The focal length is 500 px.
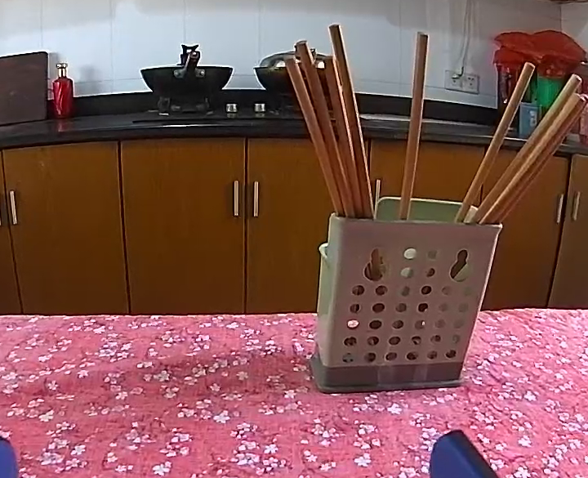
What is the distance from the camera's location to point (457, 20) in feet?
6.831

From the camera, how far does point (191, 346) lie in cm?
45.0

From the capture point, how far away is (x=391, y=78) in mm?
2111

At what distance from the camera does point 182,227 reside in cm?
155.9

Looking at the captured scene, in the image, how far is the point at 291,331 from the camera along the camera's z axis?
0.490 metres

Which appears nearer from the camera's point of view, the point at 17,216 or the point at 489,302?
the point at 17,216

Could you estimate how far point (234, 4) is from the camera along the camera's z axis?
1.934m

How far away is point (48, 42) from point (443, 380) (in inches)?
81.85

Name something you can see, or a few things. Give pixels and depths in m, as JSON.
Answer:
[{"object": "grey perforated utensil holder", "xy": [401, 303], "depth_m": 0.386}, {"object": "wok", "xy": [186, 78], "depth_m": 1.585}, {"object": "red floral tablecloth", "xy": [197, 446], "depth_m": 0.315}, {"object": "cutting board", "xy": [1, 91], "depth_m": 1.791}]

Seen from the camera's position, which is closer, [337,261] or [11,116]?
[337,261]

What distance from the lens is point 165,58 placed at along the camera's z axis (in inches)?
76.72

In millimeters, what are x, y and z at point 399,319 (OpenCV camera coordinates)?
(84, 62, 387)

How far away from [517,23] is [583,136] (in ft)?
2.280

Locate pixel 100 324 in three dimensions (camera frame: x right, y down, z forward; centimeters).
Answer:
(-19.7, 8.5, 47.9)

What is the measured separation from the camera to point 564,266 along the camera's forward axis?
5.965 feet

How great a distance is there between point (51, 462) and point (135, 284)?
135.8cm

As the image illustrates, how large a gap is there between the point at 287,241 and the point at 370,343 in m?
1.238

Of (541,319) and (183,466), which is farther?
(541,319)
